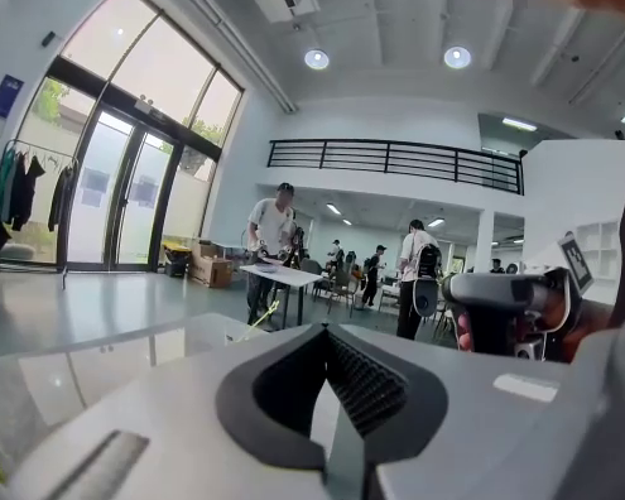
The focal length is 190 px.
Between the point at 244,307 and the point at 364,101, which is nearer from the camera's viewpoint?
the point at 244,307

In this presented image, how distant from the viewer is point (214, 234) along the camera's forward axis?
3.716 metres

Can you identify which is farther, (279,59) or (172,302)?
(279,59)

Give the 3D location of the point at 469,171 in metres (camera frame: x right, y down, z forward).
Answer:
(3.247, -1.577, 3.032)

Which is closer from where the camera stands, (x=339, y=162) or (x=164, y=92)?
(x=164, y=92)

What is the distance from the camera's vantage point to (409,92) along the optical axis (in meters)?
3.288

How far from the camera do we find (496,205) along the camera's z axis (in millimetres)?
2735

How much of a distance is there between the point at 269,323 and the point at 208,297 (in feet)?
3.590

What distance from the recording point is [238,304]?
2.694 metres

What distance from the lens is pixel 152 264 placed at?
2.832 meters

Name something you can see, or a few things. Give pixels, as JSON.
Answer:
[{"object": "stick", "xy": [268, 313]}]

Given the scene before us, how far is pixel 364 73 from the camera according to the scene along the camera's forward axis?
11.742ft

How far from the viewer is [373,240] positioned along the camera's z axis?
6767mm

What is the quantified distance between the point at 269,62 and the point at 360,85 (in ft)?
7.682

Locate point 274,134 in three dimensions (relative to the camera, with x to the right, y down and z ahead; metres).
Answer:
(-1.067, -3.127, 4.603)

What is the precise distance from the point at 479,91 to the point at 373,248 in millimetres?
5745

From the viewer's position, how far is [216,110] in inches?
125.24

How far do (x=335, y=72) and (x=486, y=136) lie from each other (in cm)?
437.3
